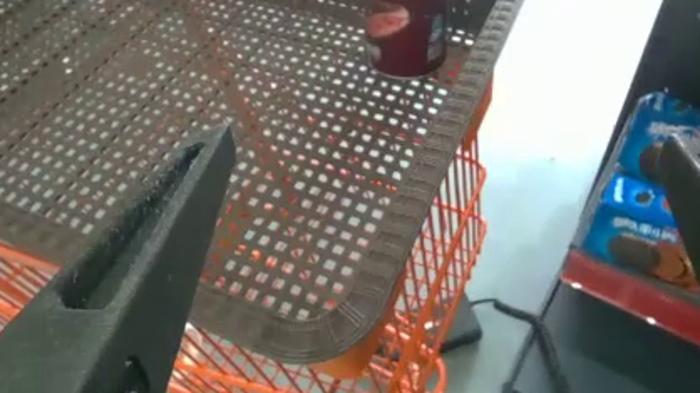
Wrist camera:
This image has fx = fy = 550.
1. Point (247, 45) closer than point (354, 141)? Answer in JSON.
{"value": false}
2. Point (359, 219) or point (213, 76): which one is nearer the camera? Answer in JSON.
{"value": "point (359, 219)"}
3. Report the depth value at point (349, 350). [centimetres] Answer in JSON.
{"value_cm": 24.0}
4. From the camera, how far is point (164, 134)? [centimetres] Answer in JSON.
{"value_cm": 41.9}
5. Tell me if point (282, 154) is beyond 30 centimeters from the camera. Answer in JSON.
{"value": true}
